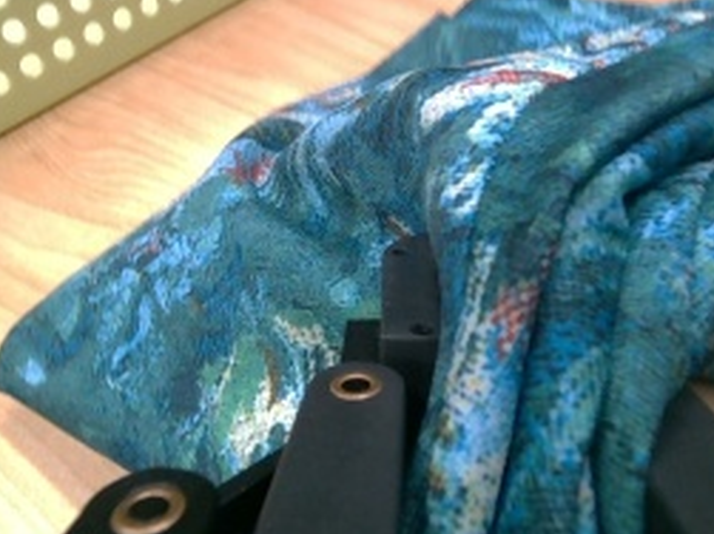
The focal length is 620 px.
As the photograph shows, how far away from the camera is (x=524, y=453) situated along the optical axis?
0.063 metres

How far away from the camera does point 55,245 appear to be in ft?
0.748

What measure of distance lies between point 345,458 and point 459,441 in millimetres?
12

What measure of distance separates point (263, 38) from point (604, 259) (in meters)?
0.274

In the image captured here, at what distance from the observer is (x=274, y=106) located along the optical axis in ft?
0.890

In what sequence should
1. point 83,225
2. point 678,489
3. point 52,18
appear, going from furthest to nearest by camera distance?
point 52,18, point 83,225, point 678,489

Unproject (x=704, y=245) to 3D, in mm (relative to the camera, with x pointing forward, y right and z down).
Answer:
(68, 40, -2)

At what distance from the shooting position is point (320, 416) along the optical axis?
0.070 m

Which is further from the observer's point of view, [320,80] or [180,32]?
[180,32]

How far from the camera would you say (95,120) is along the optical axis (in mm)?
271

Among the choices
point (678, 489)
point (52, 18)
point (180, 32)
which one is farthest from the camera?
point (180, 32)

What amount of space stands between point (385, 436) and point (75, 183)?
22.0 centimetres

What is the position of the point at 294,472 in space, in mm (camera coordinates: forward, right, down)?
(62, -6, 20)

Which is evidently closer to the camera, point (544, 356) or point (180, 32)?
point (544, 356)

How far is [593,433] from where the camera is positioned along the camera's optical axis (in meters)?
0.062

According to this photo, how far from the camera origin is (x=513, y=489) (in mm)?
62

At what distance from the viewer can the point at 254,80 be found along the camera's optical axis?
0.932 ft

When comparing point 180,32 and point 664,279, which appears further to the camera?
point 180,32

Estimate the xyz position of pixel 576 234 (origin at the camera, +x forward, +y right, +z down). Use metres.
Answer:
(0.068, 0.025, -0.004)

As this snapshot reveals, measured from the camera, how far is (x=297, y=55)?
0.295 meters

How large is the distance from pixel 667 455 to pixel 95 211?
22.2cm

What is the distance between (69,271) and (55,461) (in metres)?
0.069
